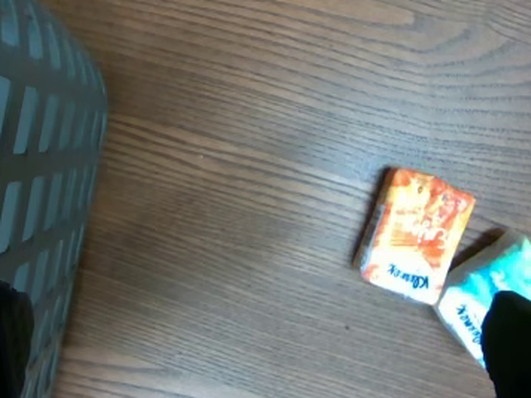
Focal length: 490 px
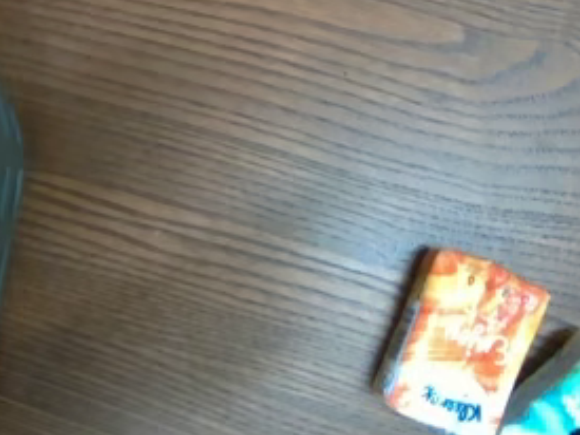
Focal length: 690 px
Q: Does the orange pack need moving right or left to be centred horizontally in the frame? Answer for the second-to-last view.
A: Left
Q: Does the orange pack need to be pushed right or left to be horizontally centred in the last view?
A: Left
